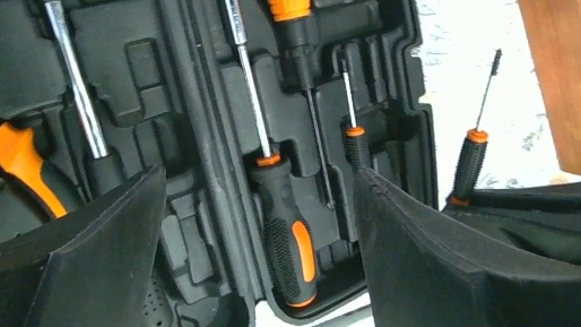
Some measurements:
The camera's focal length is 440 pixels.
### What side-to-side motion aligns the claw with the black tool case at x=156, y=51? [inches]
left 2.0 inches

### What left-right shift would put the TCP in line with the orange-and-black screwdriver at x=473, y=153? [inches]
right 4.4 inches

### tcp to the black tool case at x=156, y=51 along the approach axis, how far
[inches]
around 3.3 inches

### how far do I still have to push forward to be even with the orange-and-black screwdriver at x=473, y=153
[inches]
around 2.2 inches

